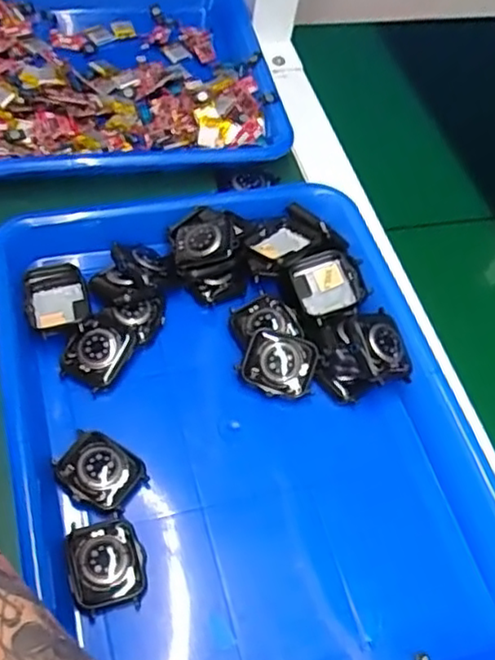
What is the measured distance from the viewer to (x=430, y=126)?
0.811 metres

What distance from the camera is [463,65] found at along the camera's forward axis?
0.738 meters

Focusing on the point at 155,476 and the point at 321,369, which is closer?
the point at 155,476

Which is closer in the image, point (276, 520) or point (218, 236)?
point (276, 520)

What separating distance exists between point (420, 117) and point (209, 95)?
36.4cm

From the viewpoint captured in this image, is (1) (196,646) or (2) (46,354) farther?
(2) (46,354)

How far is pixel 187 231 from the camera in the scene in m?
0.421

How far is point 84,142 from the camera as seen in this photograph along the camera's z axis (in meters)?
0.483

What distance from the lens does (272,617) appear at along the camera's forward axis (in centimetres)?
32.1

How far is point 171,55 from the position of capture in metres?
0.572

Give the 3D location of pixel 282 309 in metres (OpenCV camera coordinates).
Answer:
(0.021, -0.012, 0.409)

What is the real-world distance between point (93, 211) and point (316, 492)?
0.231 m

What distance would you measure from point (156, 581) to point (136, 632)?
2.6 cm

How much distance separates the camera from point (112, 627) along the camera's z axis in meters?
0.307

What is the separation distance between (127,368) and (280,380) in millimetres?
92

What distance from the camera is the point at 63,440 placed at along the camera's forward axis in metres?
0.355

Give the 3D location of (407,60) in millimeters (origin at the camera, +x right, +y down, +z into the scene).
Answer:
(162, -274, 709)

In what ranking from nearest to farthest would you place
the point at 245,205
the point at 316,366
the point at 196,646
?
the point at 196,646, the point at 316,366, the point at 245,205

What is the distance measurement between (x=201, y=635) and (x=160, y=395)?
139mm

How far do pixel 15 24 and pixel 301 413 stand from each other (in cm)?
42.5

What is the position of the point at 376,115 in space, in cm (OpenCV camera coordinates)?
(14.4, -24.1, 77.4)

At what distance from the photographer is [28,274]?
1.327 ft

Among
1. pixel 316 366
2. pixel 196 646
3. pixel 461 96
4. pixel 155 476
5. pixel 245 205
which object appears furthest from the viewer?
pixel 461 96
